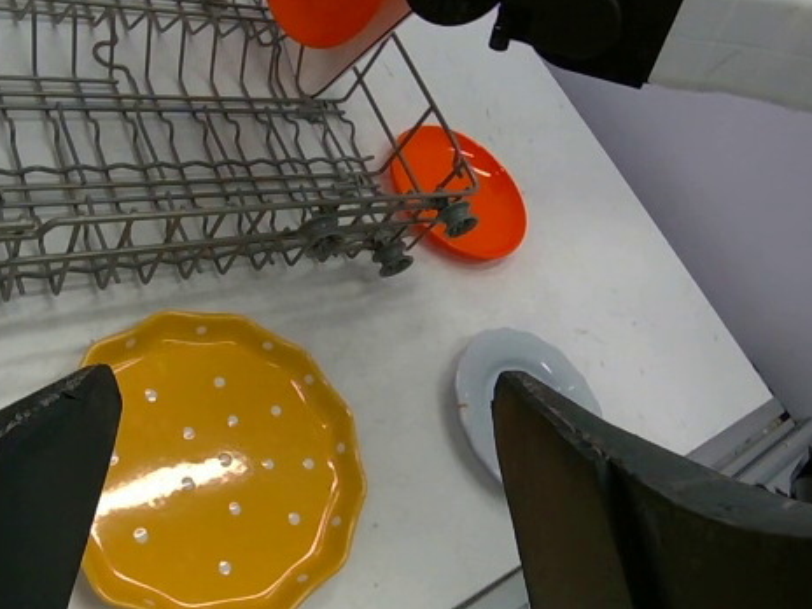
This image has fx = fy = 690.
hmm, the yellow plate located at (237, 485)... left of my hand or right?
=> left
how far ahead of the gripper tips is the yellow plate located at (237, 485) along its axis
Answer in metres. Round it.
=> 0.10
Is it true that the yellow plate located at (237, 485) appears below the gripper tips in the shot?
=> yes
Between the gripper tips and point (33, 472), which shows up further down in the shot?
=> point (33, 472)
